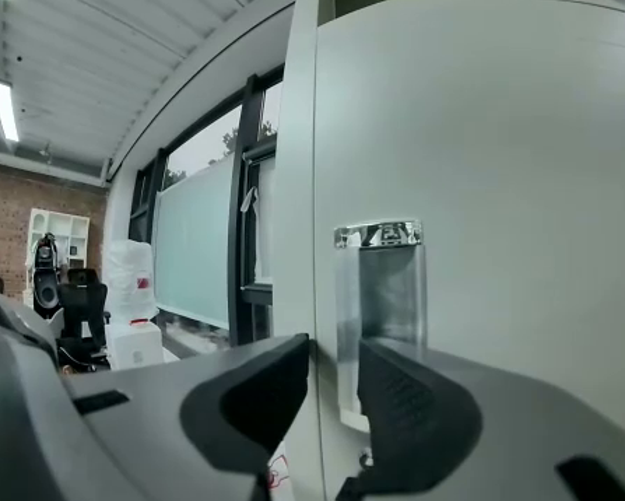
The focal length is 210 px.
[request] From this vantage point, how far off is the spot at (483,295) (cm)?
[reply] 6.7cm
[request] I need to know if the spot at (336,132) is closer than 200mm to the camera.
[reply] yes
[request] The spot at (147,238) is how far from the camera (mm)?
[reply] 2225mm
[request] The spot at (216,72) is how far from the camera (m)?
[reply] 1.265m
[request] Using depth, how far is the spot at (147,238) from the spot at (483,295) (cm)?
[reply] 297.2cm
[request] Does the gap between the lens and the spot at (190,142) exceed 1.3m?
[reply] yes
